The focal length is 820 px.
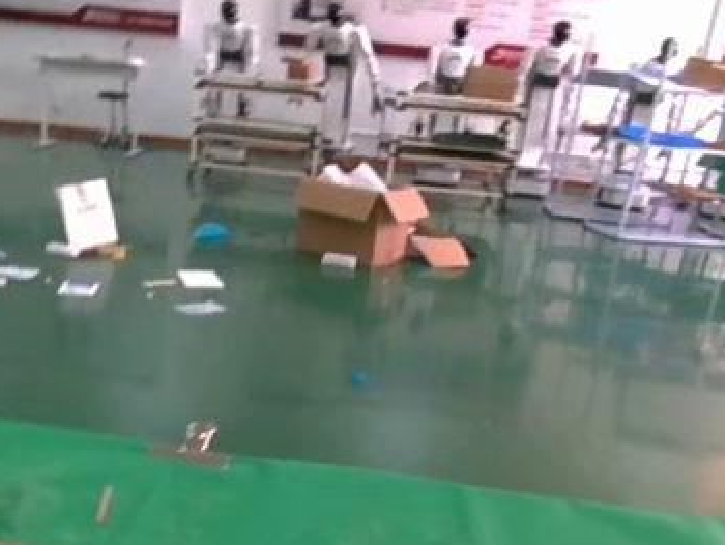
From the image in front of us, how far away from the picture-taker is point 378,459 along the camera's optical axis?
8.403 feet

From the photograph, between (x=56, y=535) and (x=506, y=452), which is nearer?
(x=56, y=535)

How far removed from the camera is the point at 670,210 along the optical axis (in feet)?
21.022

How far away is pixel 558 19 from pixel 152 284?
12.980 ft

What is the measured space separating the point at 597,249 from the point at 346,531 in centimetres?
544.2

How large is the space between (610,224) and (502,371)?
3165 millimetres

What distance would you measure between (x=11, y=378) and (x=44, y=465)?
2.261 m

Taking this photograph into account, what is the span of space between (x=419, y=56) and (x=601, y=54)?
1331 millimetres

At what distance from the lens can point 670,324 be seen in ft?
14.724

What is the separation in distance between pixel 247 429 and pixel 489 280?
242.9 centimetres

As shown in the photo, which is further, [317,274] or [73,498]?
[317,274]

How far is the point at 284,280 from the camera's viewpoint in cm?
422.3

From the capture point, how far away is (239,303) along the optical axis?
3.794m

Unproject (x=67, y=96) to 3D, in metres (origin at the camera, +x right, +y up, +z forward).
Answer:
(-2.311, 1.374, 6.321)

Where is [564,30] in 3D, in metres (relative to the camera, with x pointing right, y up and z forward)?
(1.455, 1.749, 6.258)

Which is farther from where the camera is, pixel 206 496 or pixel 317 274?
pixel 317 274

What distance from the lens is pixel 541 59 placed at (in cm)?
625.8

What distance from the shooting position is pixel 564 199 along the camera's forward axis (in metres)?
6.616

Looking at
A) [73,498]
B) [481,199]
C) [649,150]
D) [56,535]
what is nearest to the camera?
[56,535]

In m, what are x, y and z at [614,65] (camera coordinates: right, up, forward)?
(1.836, 1.508, 6.326)

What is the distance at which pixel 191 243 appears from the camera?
467.0 centimetres

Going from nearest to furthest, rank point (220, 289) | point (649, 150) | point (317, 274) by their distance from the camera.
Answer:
1. point (220, 289)
2. point (317, 274)
3. point (649, 150)

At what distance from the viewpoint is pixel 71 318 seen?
10.862ft
